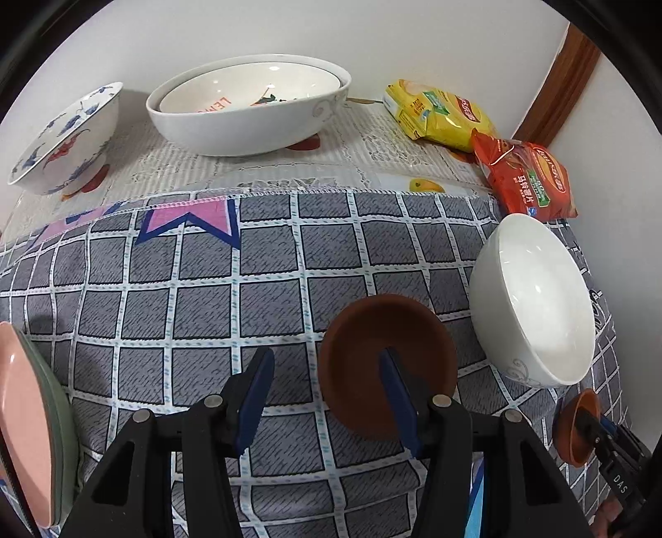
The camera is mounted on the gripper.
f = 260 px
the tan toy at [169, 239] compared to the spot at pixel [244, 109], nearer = not visible
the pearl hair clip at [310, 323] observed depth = pearl hair clip not visible
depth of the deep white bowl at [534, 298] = 154 mm
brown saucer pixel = [364, 331]
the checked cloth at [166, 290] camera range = 140 mm
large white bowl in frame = yes
